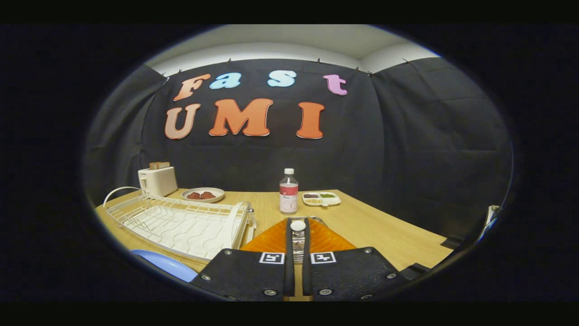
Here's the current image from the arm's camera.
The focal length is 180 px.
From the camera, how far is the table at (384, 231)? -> About 37.6 cm.
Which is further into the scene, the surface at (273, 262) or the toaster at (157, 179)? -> The toaster at (157, 179).
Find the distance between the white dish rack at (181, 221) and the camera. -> About 37.9 cm.
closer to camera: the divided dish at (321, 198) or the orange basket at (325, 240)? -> The orange basket.
